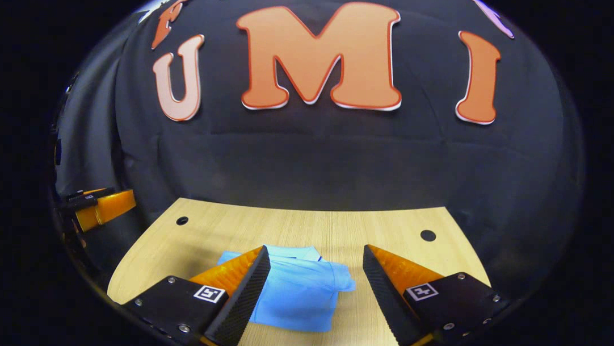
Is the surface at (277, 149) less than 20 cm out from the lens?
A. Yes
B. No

B

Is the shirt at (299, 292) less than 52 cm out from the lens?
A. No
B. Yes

B

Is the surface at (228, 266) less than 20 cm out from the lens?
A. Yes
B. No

A

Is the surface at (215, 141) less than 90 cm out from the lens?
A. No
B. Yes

B

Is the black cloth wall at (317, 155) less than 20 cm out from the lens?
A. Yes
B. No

B

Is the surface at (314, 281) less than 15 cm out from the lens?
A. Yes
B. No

B

